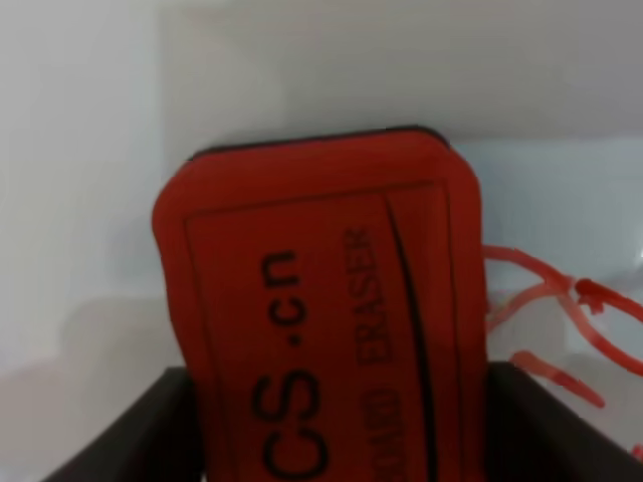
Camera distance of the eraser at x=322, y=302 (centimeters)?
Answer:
10.6
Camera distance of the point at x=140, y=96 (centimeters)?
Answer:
12.3
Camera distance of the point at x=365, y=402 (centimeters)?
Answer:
11.0
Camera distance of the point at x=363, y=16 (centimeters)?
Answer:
11.9
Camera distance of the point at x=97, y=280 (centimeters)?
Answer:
13.7
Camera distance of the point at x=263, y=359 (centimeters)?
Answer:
10.9
